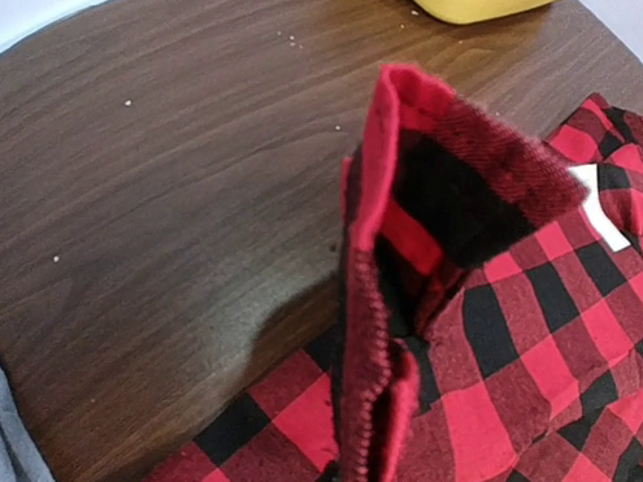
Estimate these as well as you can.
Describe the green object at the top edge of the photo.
It's yellow, not green, and only partly in view.

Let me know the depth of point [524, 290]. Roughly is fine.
26 centimetres

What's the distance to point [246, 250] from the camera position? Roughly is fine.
26 centimetres

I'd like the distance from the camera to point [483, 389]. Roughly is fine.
23 centimetres

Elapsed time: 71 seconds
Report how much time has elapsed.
The elapsed time is 71 seconds.

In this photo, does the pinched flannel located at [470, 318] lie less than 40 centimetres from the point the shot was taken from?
yes

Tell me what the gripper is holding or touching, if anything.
No gripper fingers are clearly visible, but a piece of checked cloth is bunched upright close to the camera as if pinched.

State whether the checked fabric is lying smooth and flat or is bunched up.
Bunched up and wrinkled

